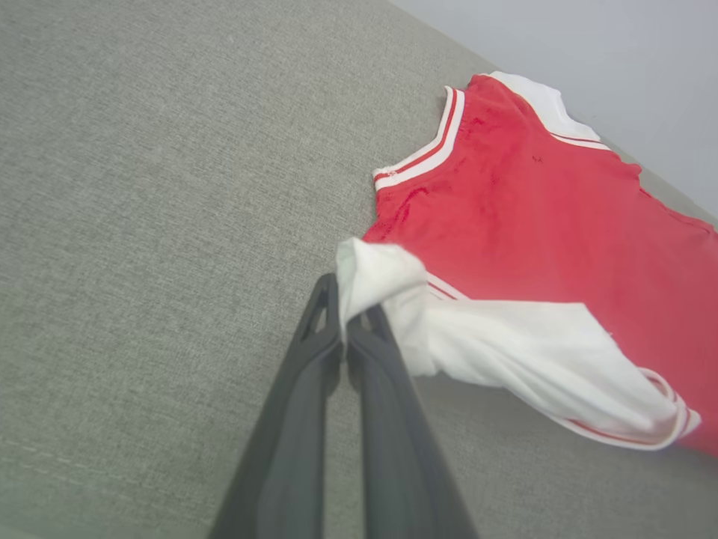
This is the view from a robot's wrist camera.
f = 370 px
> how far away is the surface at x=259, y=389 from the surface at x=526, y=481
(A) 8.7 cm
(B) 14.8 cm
(B) 14.8 cm
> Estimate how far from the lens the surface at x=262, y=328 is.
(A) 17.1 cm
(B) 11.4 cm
(A) 17.1 cm
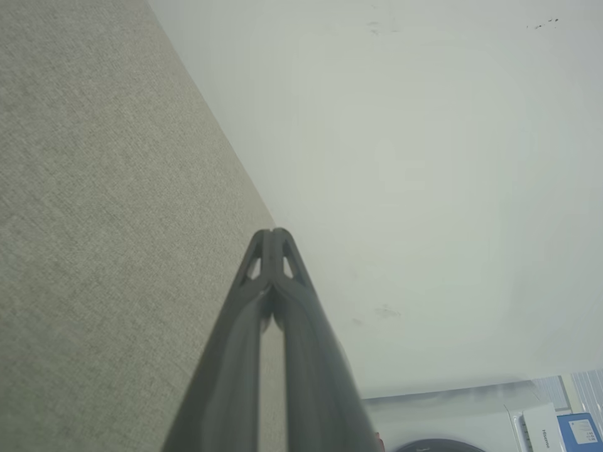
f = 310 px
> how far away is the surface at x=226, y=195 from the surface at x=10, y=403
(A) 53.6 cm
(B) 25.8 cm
(B) 25.8 cm
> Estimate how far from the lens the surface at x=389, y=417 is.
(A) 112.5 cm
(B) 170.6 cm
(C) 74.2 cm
(A) 112.5 cm
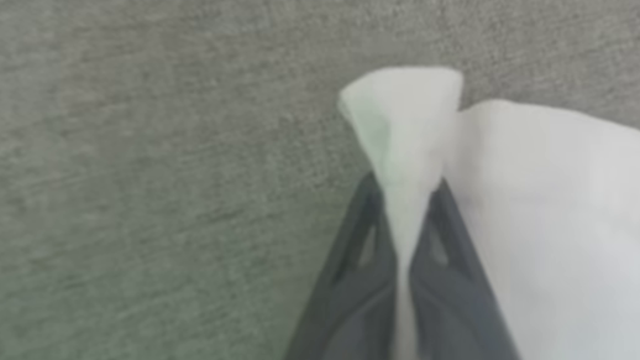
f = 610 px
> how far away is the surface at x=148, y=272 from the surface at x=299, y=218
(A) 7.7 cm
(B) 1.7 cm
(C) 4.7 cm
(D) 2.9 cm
(D) 2.9 cm
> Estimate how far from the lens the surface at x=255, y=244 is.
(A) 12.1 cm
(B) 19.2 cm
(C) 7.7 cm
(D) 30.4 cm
(A) 12.1 cm
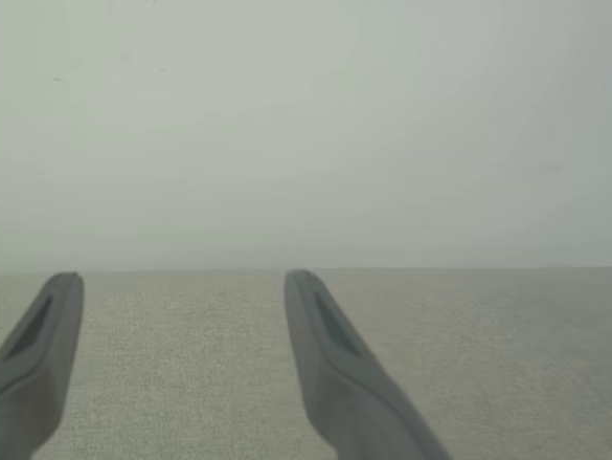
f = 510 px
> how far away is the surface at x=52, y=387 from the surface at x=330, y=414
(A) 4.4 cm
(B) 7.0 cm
(A) 4.4 cm
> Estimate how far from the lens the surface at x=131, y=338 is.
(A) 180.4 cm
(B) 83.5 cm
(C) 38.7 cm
(C) 38.7 cm
